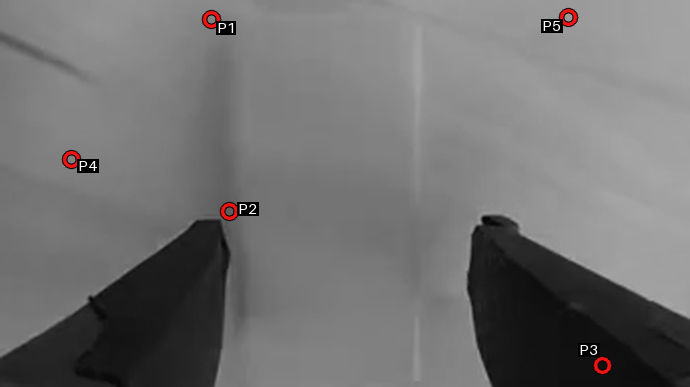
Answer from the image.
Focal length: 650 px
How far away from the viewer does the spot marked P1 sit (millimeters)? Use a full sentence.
Along the camera's viewing axis, the spot marked P1 is 100 millimetres out.
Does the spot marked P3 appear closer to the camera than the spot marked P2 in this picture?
yes
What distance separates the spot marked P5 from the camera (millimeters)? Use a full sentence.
Looking through the camera, the spot marked P5 is about 114 millimetres away.
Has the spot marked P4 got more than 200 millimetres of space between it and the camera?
no
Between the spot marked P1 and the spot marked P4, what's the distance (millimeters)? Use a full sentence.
A straight line from the spot marked P1 to the spot marked P4 would be 32 millimetres long.
